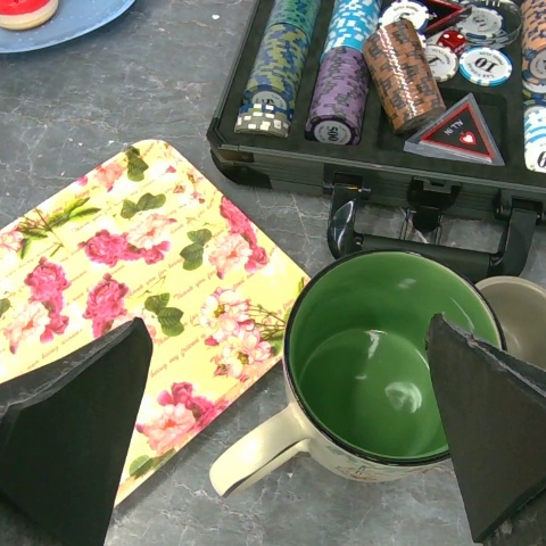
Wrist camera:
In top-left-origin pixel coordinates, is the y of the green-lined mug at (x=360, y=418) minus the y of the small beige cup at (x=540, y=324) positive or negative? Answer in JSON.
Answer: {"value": "positive"}
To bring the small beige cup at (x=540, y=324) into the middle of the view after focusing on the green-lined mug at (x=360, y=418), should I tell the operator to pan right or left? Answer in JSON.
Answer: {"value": "right"}
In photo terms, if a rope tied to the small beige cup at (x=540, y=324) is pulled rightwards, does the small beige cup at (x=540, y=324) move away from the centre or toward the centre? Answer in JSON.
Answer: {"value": "away from the centre"}
